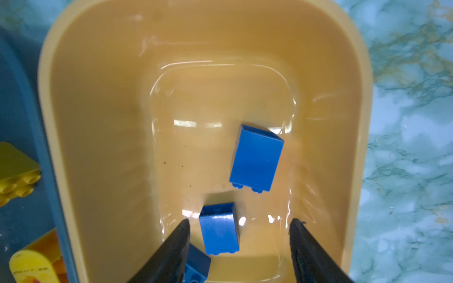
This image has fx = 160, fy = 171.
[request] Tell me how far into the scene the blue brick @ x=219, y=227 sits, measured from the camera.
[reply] ~5.6 inches
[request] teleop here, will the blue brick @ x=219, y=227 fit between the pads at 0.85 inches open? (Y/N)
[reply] N
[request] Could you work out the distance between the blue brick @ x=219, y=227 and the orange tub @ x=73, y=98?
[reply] ~5.2 inches
